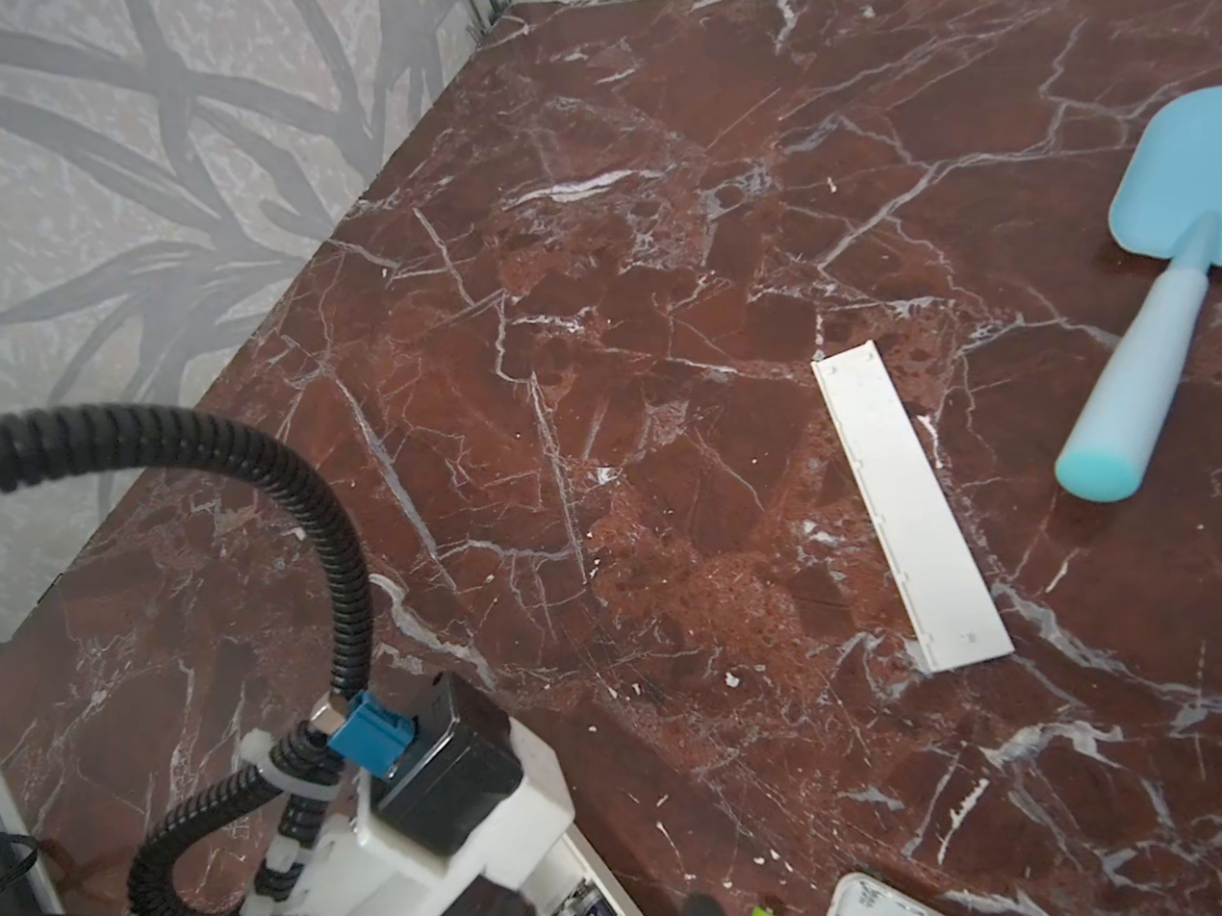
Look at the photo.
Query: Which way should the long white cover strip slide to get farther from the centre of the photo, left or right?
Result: Right.
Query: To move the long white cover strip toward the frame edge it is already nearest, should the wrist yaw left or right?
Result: Left.
